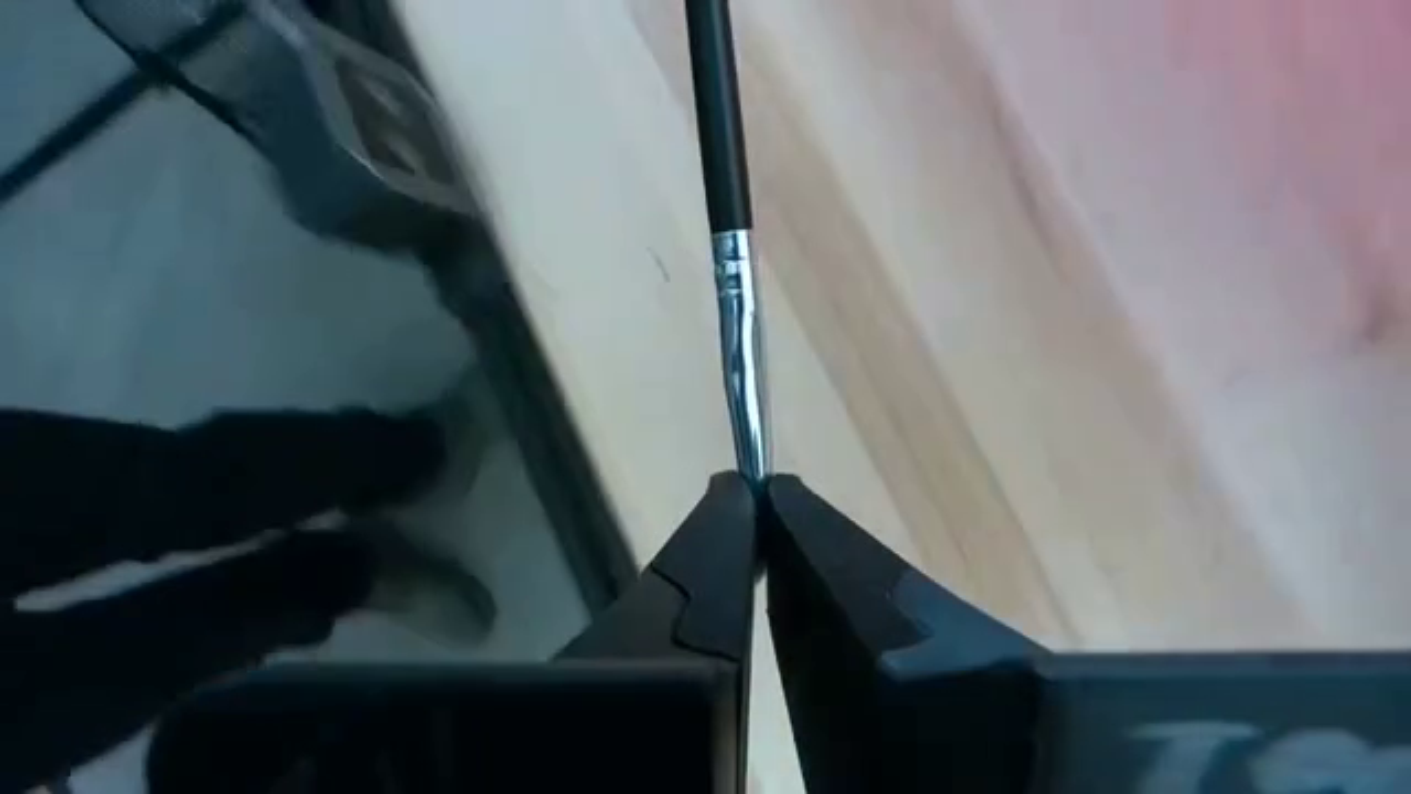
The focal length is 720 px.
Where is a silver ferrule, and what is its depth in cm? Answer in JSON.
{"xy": [737, 290], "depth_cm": 10.0}
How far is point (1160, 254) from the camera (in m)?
0.165
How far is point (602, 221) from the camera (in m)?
0.206
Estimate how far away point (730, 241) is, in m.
0.099
